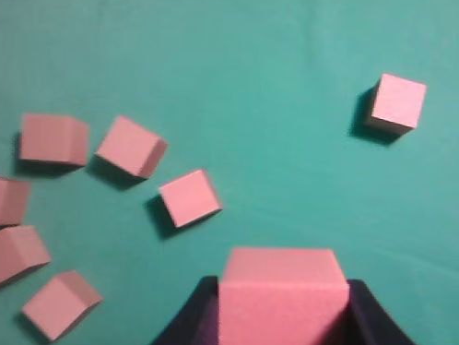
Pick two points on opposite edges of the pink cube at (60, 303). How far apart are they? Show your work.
Actual span: about 3.2 cm
Edge pixels: (43, 286), (78, 321)
Span in pixels = sqrt((78 - 43)^2 + (321 - 286)^2) = 49 px
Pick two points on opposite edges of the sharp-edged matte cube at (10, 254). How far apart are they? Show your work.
Actual span: about 2.9 cm
Edge pixels: (0, 231), (19, 273)
Span in pixels = sqrt((19 - 0)^2 + (273 - 231)^2) = 46 px
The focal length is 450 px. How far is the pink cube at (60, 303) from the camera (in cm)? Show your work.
Distance from the camera = focal length * actual span / span in pixels = 450 * 3.2 / 49 = 29.4 cm
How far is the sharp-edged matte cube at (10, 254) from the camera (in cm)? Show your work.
Distance from the camera = focal length * actual span / span in pixels = 450 * 2.9 / 46 = 28.4 cm
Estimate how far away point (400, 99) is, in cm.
30.0
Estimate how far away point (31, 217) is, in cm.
32.0
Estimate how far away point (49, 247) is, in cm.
31.9
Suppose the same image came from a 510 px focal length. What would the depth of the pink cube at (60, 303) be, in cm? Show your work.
Distance from the camera = focal length * actual span / span in pixels = 510 * 3.2 / 49 = 33.3 cm
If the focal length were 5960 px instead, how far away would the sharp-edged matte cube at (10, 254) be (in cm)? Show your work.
Distance from the camera = focal length * actual span / span in pixels = 5960 * 2.9 / 46 = 375.7 cm
